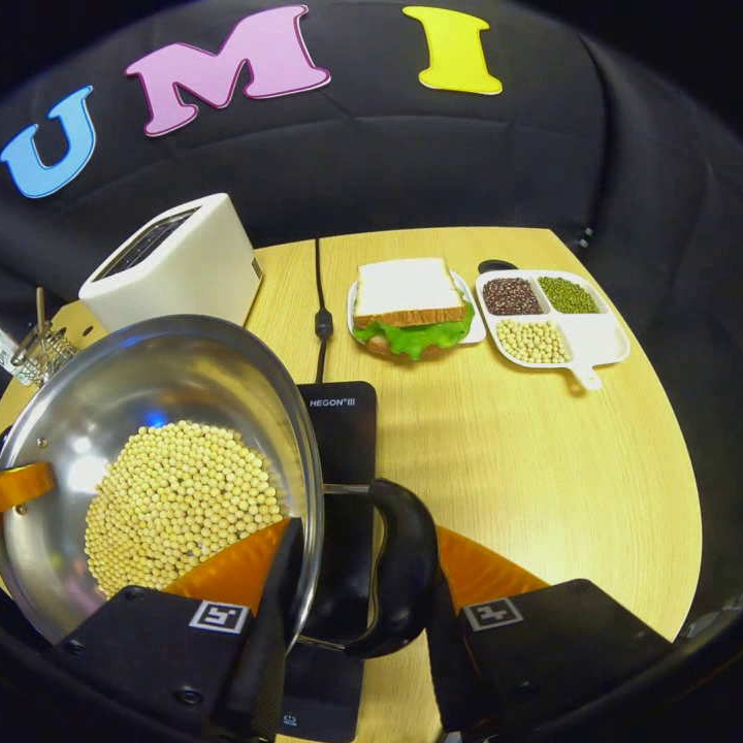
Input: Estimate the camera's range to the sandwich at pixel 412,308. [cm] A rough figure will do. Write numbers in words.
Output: Twenty-nine centimetres
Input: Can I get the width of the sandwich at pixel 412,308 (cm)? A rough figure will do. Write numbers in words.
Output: Eleven centimetres
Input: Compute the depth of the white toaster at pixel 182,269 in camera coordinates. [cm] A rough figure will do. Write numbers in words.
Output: Twenty-seven centimetres
